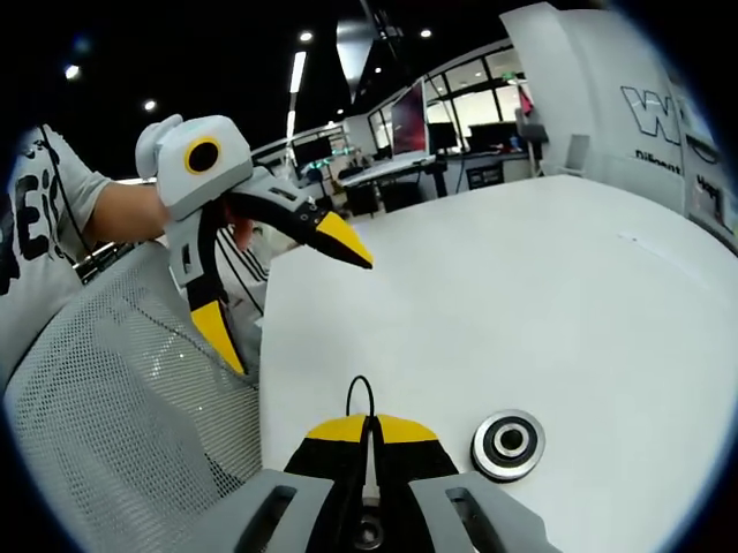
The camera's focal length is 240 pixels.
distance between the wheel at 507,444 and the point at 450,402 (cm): 5.6
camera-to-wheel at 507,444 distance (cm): 9.3
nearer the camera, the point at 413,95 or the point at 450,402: point at 450,402
